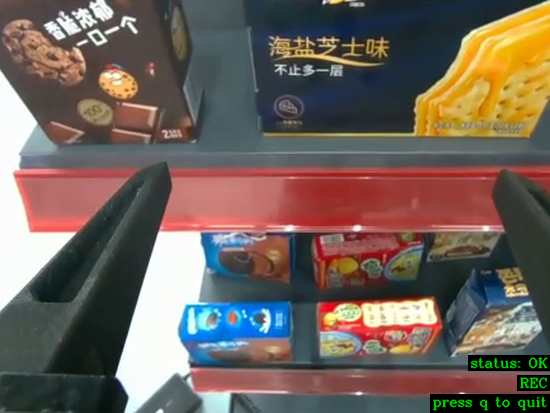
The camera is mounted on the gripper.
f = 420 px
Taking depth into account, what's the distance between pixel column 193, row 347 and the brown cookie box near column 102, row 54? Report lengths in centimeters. 38.5 centimetres.
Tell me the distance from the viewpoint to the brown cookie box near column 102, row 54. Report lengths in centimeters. 19.7 centimetres.
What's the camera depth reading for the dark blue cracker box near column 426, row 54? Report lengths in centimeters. 19.2 centimetres.
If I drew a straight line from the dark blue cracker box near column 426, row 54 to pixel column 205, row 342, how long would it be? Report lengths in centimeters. 40.5 centimetres.
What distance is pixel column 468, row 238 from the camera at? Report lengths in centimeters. 56.1 centimetres.
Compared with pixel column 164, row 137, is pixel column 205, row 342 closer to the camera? No.
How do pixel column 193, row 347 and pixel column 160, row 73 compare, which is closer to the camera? Pixel column 160, row 73.
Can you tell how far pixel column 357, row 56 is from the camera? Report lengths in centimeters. 19.6 centimetres.
